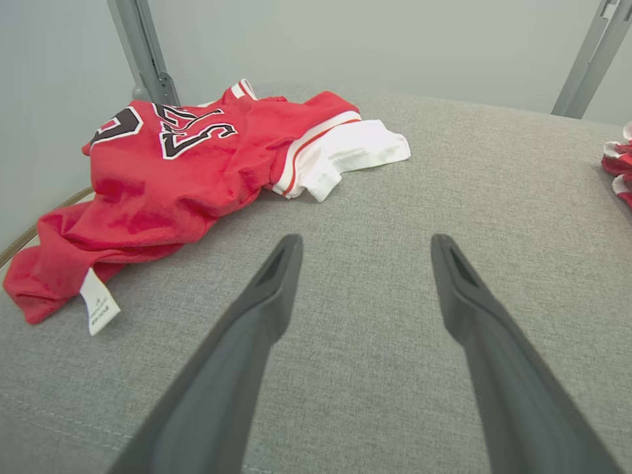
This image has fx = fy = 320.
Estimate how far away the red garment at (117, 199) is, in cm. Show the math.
True size: about 24.2 cm
Edges: (10, 266), (282, 98)
Size in the image = sqrt((282 - 10)^2 + (266 - 98)^2) = 320 px
Depth = focal length * true size / size in the image = 320 * 24.2 / 320 = 24.2 cm
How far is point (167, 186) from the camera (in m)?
0.204
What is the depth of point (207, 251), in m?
0.230
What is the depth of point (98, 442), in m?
0.169
